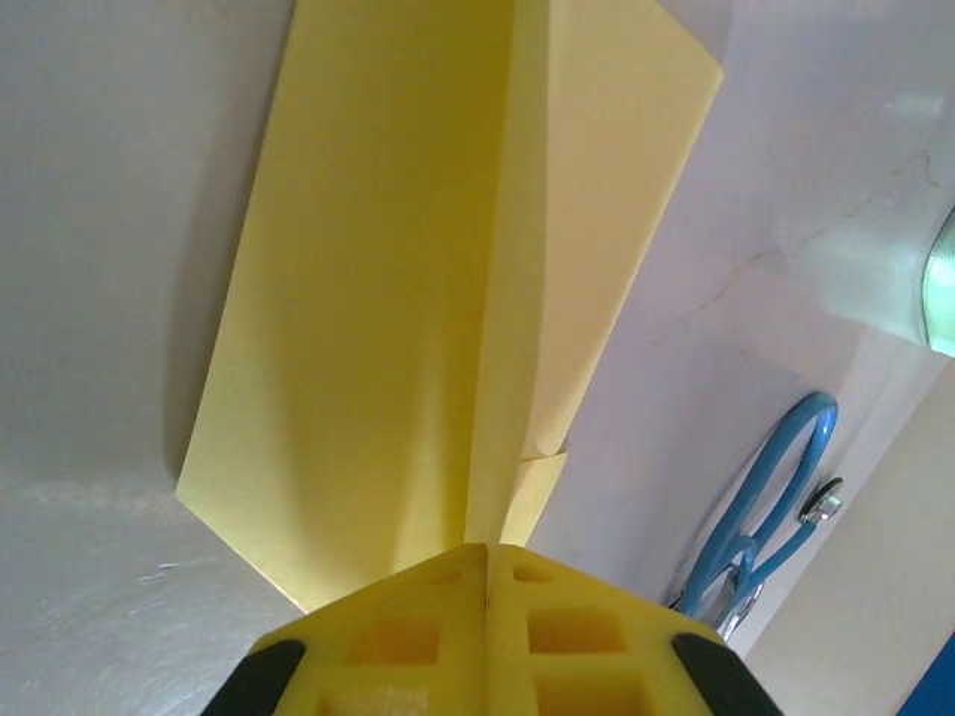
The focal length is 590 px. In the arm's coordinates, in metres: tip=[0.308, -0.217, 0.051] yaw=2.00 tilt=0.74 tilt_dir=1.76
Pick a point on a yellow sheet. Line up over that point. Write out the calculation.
Yellow sheet: pixel (412, 334)
Going straight down, the gripper lands at: (390, 482)
Error right in the picture ≈ 0.009 m
Error up in the picture ≈ 0.028 m
Picture right, in the arm's axes = (cos(yaw), sin(yaw)) = (cos(2.00), sin(2.00)) = (-0.416, 0.909)
Picture up, in the arm's axes = (-sin(yaw), cos(yaw)) = (-0.909, -0.416)
Move = error right * picture right + error up * picture up = 0.009 * (-0.416, 0.909) + 0.028 * (-0.909, -0.416) = (-0.029, -0.003) m
Target = tip + move = (0.308, -0.217) + (-0.029, -0.003) = (0.279, -0.220) m
Distance to move = sqrt((-0.029)^2 + (-0.003)^2) = 0.029 m
Already lined up (within 0.02 m)? 0.029 >= 0.02, so no
